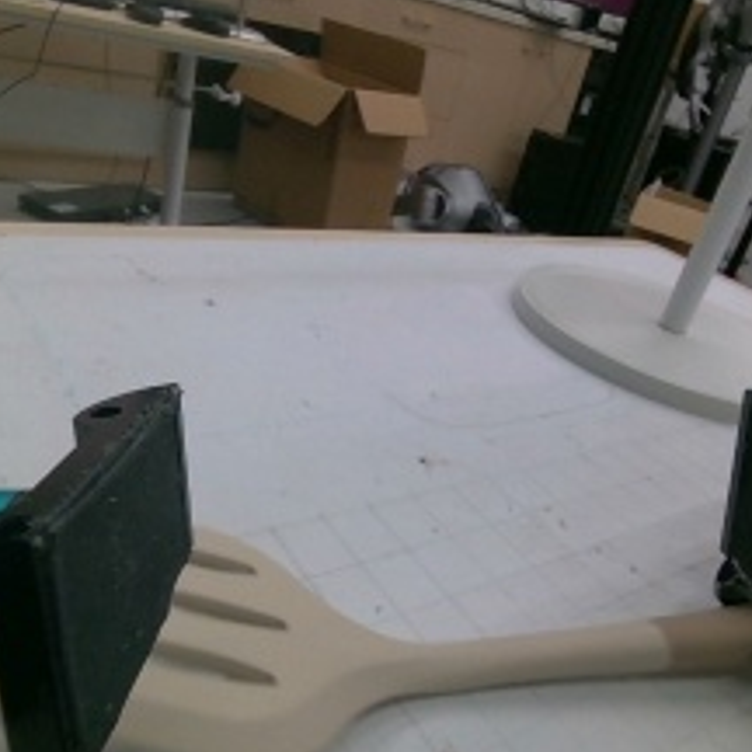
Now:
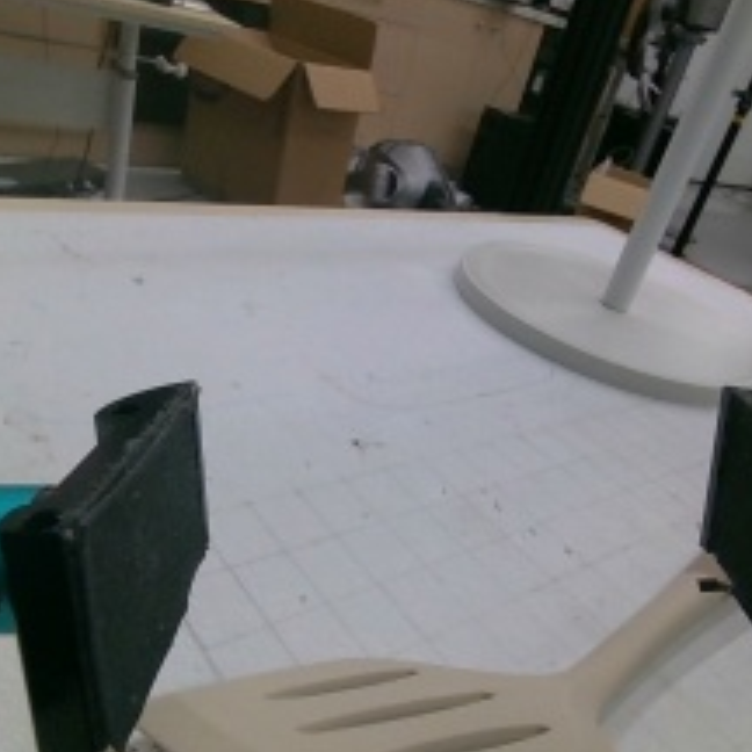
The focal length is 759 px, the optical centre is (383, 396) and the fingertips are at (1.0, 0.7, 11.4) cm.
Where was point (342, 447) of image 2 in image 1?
[410, 464]
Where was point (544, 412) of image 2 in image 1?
[606, 433]
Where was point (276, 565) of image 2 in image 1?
[352, 577]
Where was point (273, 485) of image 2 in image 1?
[345, 500]
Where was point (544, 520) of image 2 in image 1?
[610, 539]
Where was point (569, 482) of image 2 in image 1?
[633, 501]
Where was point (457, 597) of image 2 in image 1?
[526, 611]
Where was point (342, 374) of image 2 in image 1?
[407, 393]
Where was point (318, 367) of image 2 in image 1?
[383, 386]
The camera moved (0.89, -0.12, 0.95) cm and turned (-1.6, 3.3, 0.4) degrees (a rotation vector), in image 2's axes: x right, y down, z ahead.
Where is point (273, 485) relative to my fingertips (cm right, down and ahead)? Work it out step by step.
Match in image 1: (345, 500)
Lens distortion: small
Corrected for the turn = (345, 500) rotated by (1.6, -3.3, -0.4) degrees = (302, 479)
Disparity in x = 302 − 273 = 29 px
Pixels from centre = 302 − 383 = -81 px
Depth = (focal length × move right − pixels from centre × move ahead) / disparity = (759 × 0.89 − (-81) × 0.95) / 29 = (675.51 − (-76.95)) / 29 = 752.46 / 29 = 25.9 cm
Right of the camera = (x − centre x) × depth / focal length = (273 − 383) × 25.9 / 759 = -3.8 cm
Down from the camera = (y − centre y) × depth / focal length = (485 − 396) × 25.9 / 759 = 3.0 cm
From the fingertips = (right, down, depth) − fingertips = (-3.8, 3.0, 25.9) − (1.0, 0.7, 11.4) = (-4.8, 2.3, 14.5) cm
Is that point where the fingertips would close? no
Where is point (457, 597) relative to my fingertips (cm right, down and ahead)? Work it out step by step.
Match in image 1: (526, 611)
Lens distortion: small
Corrected for the turn = (526, 611) rotated by (1.6, -3.3, -0.4) degrees = (482, 586)
Disparity in x = 482 − 457 = 25 px
Pixels from centre = 482 − 383 = 99 px
Depth = (focal length × move right − pixels from centre × move ahead) / disparity = (759 × 0.89 − 99 × 0.95) / 25 = (675.51 − 94.05) / 25 = 581.46 / 25 = 23.3 cm
Right of the camera = (x − centre x) × depth / focal length = (457 − 383) × 23.3 / 759 = 2.3 cm
Down from the camera = (y − centre y) × depth / focal length = (597 − 396) × 23.3 / 759 = 6.2 cm
From the fingertips = (right, down, depth) − fingertips = (2.3, 6.2, 23.3) − (1.0, 0.7, 11.4) = (1.3, 5.5, 11.9) cm
Is that point where the fingertips would close? no
